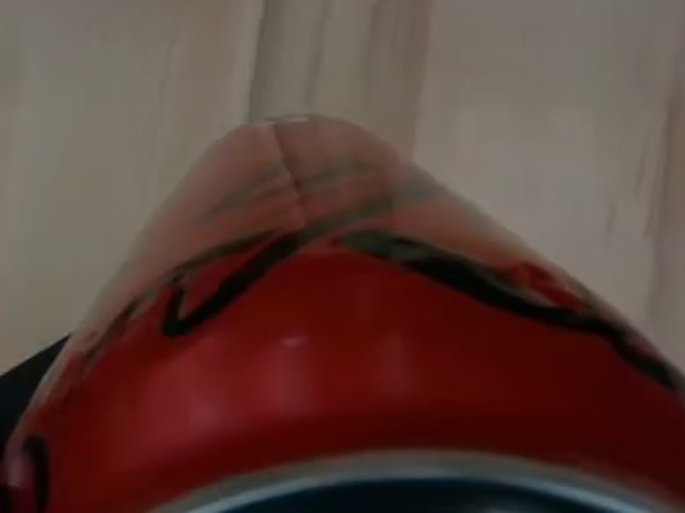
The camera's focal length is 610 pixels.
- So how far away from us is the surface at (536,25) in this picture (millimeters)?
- 291 mm
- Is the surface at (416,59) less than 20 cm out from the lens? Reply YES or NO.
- NO
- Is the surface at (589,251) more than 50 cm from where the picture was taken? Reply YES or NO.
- NO
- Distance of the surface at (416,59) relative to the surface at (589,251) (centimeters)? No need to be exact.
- 12 cm
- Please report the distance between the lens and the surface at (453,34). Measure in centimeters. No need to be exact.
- 29 cm
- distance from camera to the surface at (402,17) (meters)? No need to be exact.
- 0.29 m
